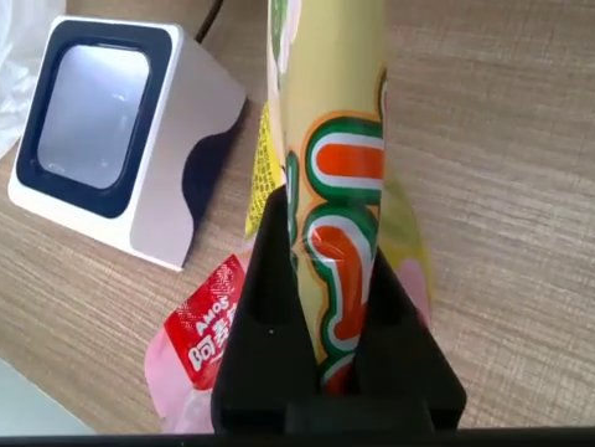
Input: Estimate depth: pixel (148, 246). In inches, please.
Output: 6.9in
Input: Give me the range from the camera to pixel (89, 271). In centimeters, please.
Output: 21.1cm
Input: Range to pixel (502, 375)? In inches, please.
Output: 5.7in
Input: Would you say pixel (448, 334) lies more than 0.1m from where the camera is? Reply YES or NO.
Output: YES
